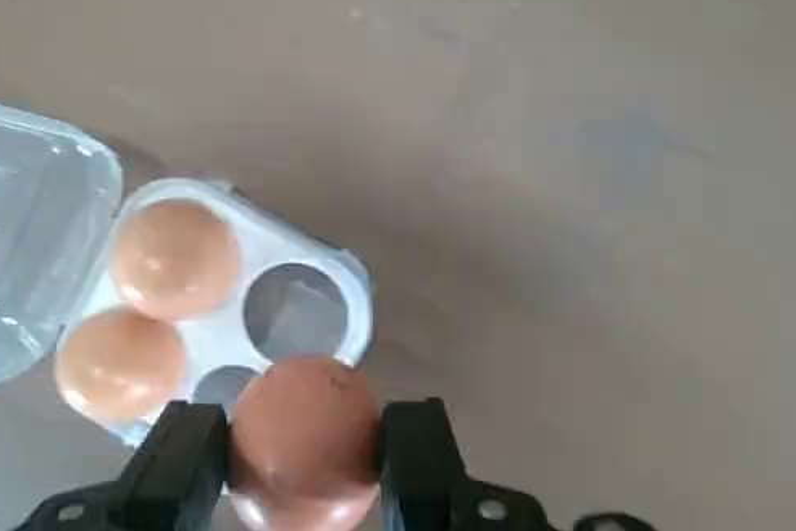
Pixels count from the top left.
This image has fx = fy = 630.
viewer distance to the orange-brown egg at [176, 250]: 21 centimetres.
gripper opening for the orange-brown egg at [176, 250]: 4 centimetres.
